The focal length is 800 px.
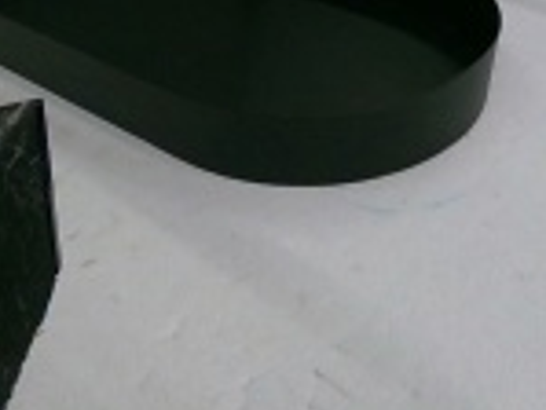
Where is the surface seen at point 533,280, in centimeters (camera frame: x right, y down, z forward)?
(7.9, 2.3, 24.5)

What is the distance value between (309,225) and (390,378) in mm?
66

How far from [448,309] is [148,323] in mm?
89

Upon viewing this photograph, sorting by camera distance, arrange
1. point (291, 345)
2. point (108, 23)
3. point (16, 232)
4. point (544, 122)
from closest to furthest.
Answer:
point (16, 232)
point (291, 345)
point (544, 122)
point (108, 23)

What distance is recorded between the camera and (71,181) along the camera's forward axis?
0.942 ft

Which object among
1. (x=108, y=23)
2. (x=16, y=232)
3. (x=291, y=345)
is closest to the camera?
(x=16, y=232)

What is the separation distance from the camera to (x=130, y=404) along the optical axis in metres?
0.213

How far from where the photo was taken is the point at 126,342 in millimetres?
229

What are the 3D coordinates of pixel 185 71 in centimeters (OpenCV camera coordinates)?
(-3.8, -5.8, 34.3)

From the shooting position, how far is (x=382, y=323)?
23.3cm

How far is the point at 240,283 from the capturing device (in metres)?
0.246

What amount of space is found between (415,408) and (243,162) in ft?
0.356

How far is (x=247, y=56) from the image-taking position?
35.3 cm

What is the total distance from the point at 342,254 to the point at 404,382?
0.170 ft

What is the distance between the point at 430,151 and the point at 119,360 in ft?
0.445

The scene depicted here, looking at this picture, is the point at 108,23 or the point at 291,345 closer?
the point at 291,345

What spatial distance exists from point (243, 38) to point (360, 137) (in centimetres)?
11.7

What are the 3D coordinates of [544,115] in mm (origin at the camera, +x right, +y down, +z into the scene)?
(105, -35, 313)

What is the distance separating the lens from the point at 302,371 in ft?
0.724

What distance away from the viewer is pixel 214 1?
1.288ft

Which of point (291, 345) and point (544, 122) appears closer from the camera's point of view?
point (291, 345)

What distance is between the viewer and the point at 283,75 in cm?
33.9
